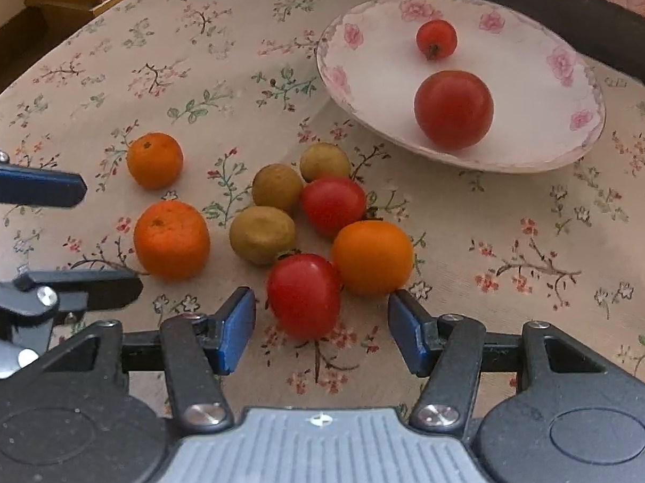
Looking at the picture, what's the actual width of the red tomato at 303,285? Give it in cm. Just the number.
2.8
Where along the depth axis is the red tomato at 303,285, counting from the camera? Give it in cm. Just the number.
14.9
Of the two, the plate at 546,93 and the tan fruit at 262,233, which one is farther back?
plate
